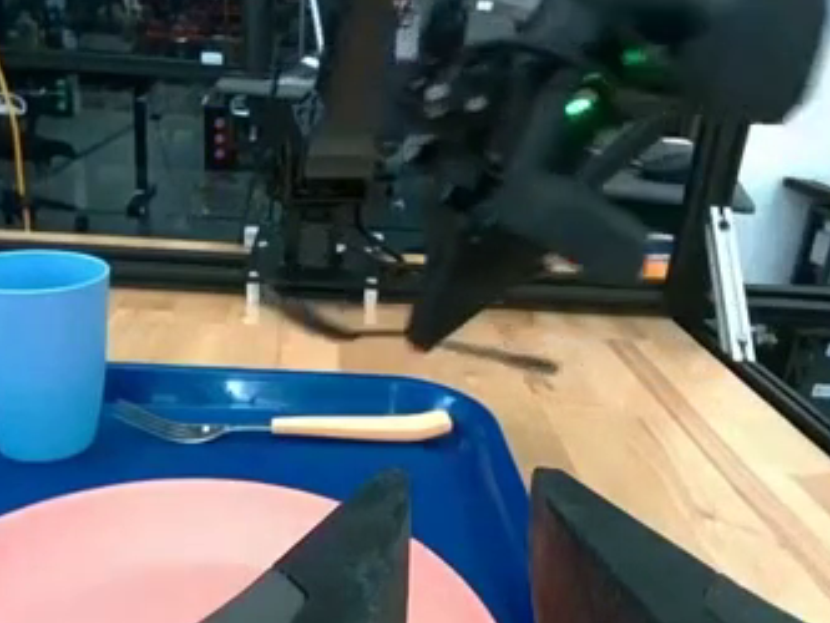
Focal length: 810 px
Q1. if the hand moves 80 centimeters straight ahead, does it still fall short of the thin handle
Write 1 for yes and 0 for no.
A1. 0

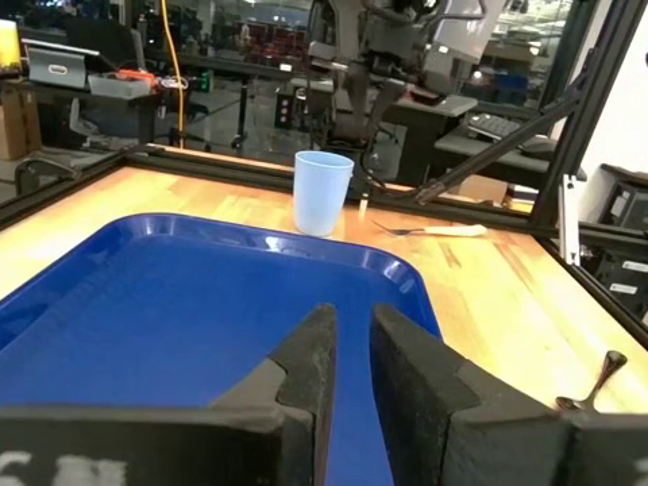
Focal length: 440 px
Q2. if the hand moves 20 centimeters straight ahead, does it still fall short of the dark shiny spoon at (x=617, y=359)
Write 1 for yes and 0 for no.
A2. 1

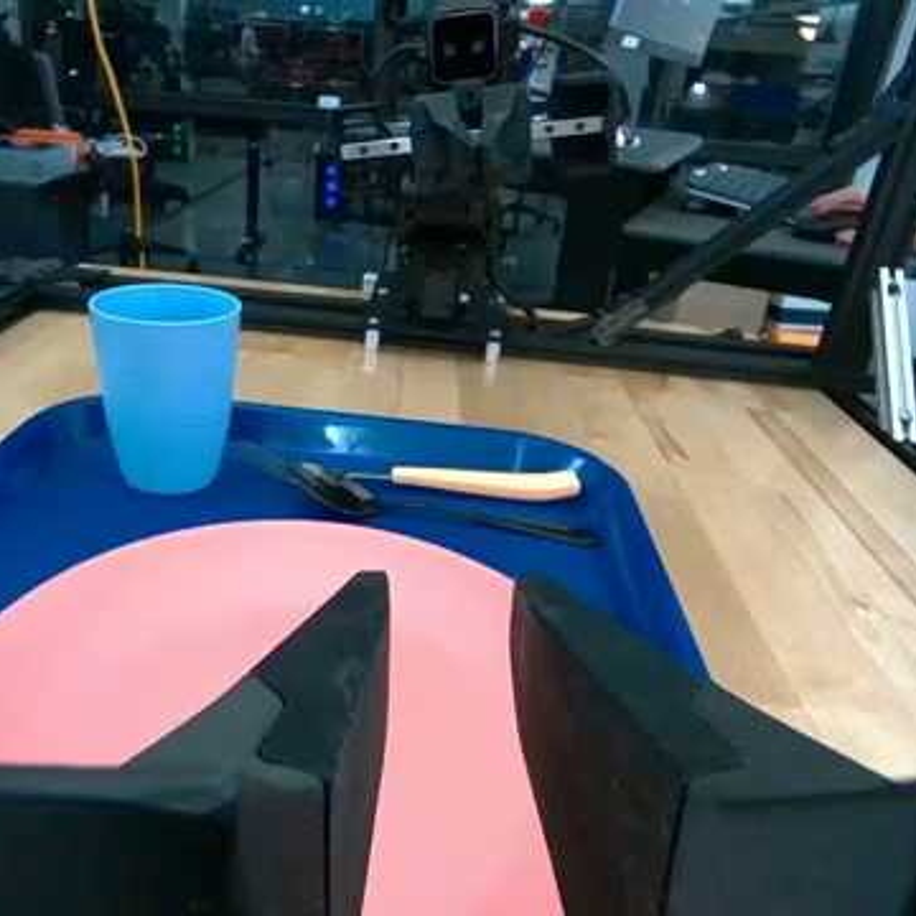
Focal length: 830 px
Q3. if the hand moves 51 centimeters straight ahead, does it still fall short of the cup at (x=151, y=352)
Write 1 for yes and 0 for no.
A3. 0

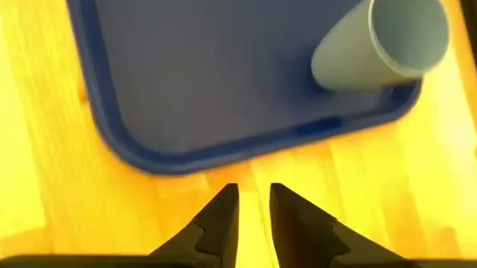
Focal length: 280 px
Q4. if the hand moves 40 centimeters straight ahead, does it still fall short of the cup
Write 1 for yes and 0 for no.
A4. 0

